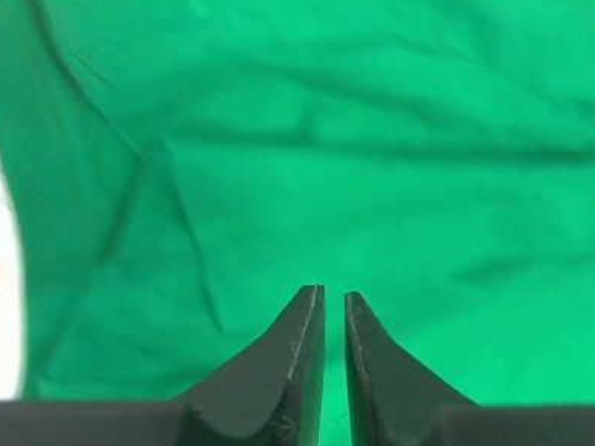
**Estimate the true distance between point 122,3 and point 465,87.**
Best guess: 4.6 inches.

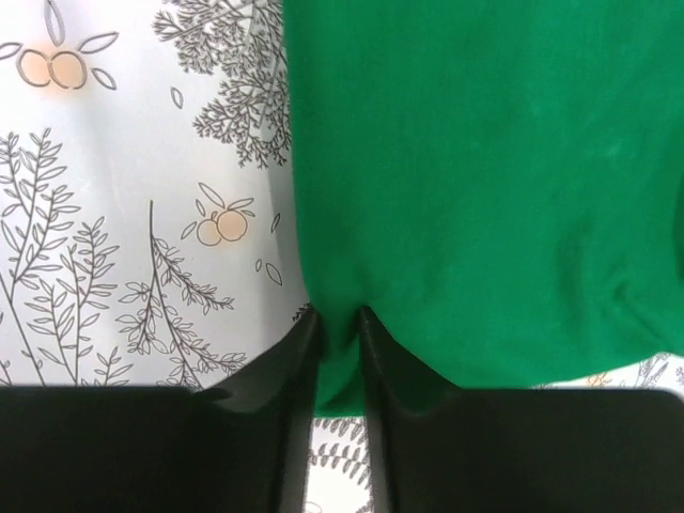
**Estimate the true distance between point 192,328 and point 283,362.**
Best guess: 2.5 inches.

